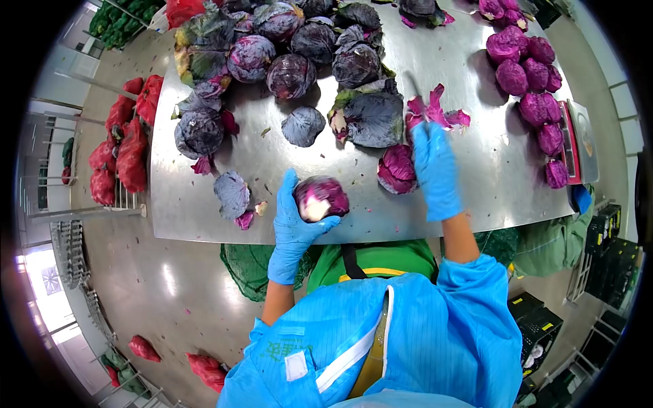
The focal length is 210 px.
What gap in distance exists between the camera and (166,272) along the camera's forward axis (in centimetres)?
142.6

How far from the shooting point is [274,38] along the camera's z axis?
398 millimetres

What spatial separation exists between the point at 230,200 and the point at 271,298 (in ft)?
0.909

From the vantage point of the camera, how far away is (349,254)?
1.518 ft

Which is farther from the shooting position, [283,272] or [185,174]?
[185,174]

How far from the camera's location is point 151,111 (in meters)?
0.875

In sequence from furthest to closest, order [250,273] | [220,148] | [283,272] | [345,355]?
1. [250,273]
2. [220,148]
3. [283,272]
4. [345,355]

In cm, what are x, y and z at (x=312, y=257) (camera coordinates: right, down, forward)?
(-6.3, 17.6, 62.8)

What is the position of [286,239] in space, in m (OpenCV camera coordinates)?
(-0.081, 0.069, 0.354)

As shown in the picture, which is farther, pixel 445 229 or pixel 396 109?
pixel 396 109

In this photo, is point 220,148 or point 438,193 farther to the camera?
point 220,148

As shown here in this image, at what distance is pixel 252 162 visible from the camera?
0.488 metres

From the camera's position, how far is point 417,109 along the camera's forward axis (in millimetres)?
433

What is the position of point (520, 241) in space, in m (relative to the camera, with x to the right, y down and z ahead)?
(0.989, 0.216, 0.747)

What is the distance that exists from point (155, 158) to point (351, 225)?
27.70 inches

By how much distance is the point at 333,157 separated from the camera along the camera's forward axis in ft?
1.535

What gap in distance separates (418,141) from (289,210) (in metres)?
0.239

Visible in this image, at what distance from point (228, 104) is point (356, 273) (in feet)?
1.811

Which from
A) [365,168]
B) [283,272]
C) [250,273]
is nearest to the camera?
[283,272]

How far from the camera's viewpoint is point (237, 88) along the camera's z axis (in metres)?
0.491

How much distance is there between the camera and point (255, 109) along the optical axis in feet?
1.599

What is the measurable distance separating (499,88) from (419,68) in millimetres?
282

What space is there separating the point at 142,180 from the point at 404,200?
84.39 inches
